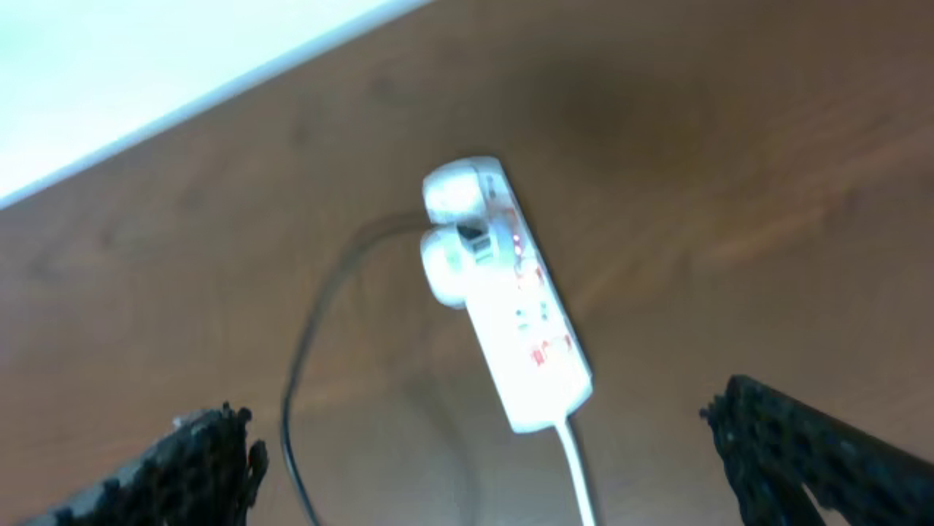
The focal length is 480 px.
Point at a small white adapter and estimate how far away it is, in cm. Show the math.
Pixel: (482, 256)
Edges: (486, 359), (570, 322)
Size in the image = √((570 − 486)² + (359 − 322)²) = 92 px
Actual size ≈ 7.0 cm
Depth = focal length × actual size ÷ size in the image = 480 × 7.0 ÷ 92 = 36.5 cm
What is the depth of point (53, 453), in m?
0.453
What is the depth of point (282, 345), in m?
0.426
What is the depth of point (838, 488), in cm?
6.1
